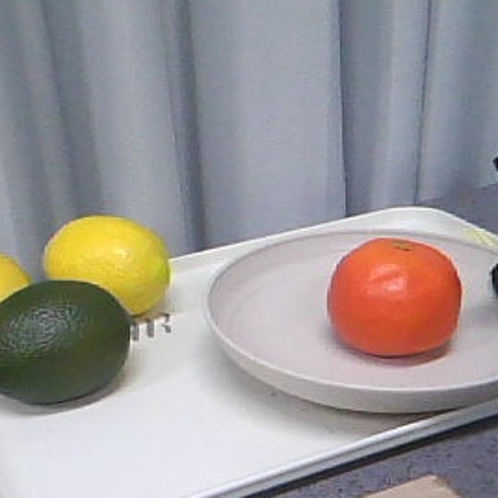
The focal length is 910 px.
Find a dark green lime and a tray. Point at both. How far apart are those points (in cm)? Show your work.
Dark green lime: at (54, 342), depth ≈ 46.0 cm
Tray: at (186, 435), depth ≈ 45.9 cm
Gap in the image plane ≈ 8.2 cm
Depth gap = 46.0 - 45.9 = 0.1 cm
Distance = sqrt(gap in the image plane^2 + depth gap^2) = sqrt(8.2^2 + 0.1^2) = 8.2 cm
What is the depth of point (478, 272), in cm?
56.8
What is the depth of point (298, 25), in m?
0.64
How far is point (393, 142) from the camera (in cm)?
71.1
